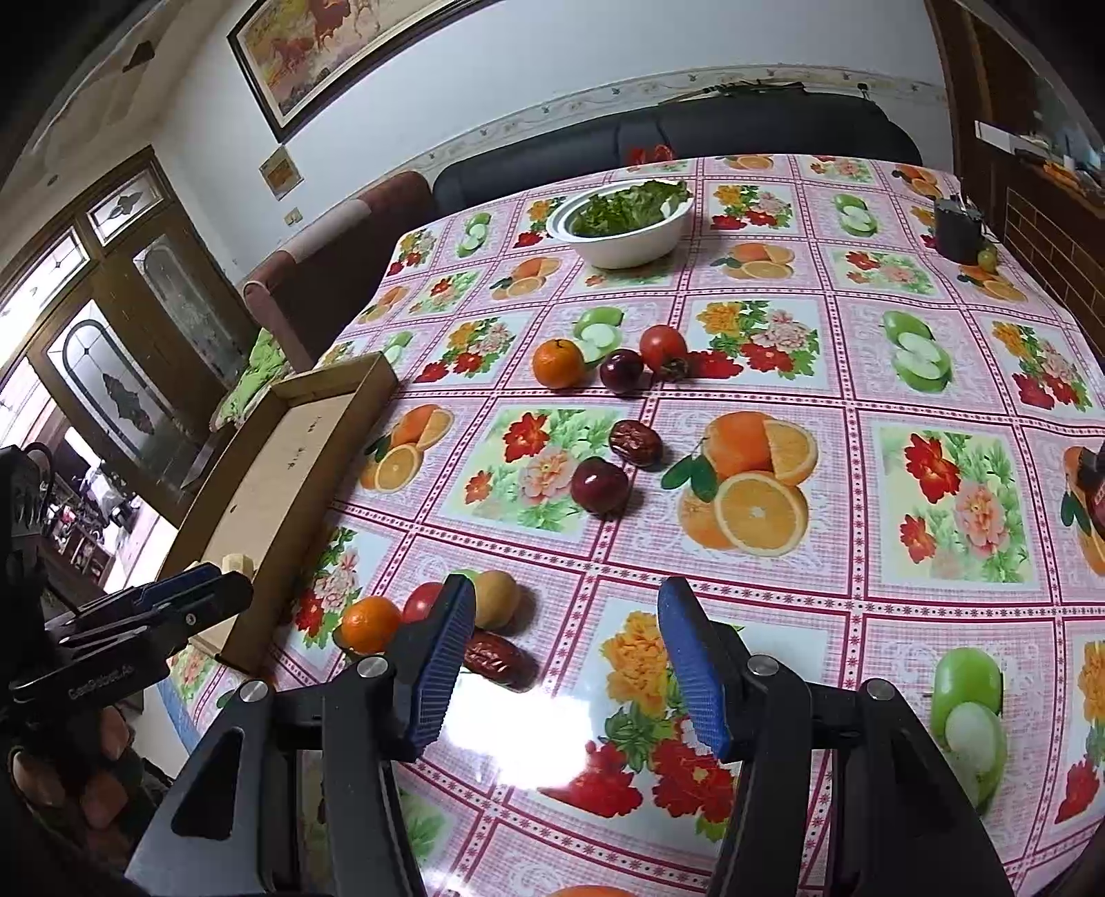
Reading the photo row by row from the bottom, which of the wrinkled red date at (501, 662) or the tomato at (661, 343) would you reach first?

The wrinkled red date.

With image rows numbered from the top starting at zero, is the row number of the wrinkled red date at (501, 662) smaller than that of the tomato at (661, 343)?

No.

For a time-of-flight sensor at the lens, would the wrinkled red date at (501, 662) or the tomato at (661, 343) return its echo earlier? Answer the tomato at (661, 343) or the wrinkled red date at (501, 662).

The wrinkled red date.

